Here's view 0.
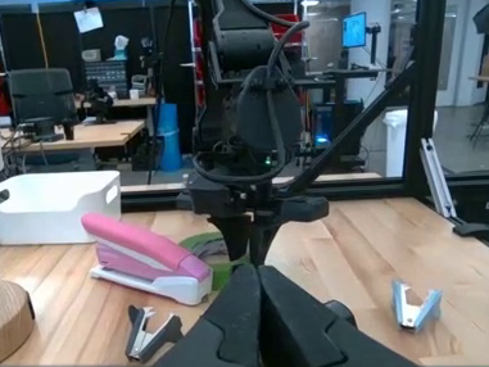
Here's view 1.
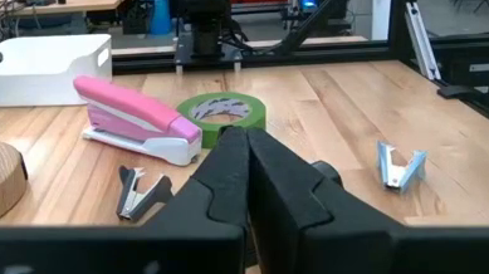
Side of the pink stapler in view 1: left.
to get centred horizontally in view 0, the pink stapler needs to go right.
